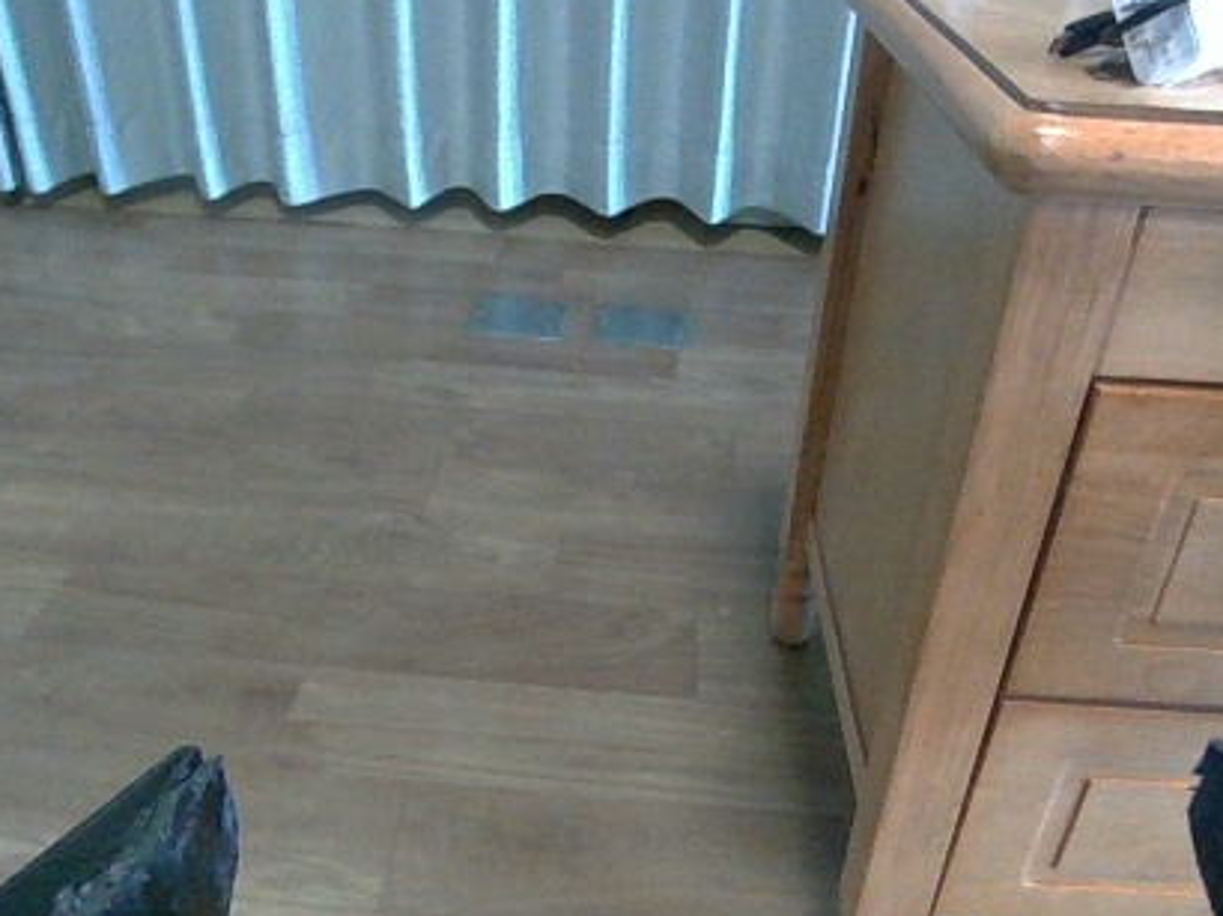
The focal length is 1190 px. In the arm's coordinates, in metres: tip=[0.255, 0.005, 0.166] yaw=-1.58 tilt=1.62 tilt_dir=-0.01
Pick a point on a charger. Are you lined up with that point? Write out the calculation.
Charger: at (1185, 19)
Spot straight below the gripper: below the image
Offset right in the image ≈ 0.182 m
Offset up in the image ≈ 0.337 m
Image right, in the arm's axes = (cos(yaw), sin(yaw)) = (cos(-1.58), sin(-1.58)) = (-0.009, -1.000)
Image up, in the arm's axes = (-sin(yaw), cos(yaw)) = (1.000, -0.009)
Move = offset right · image right + offset up · image up = 0.182 · (-0.009, -1.000) + 0.337 · (1.000, -0.009) = (0.335, -0.185) m
Goal = tip + move = (0.255, 0.005) + (0.335, -0.185) = (0.590, -0.180) m
Distance to move = √(0.335² + (-0.185)²) = 0.383 m
Lined up (within 0.02 m)? 0.383 ≥ 0.02, so no
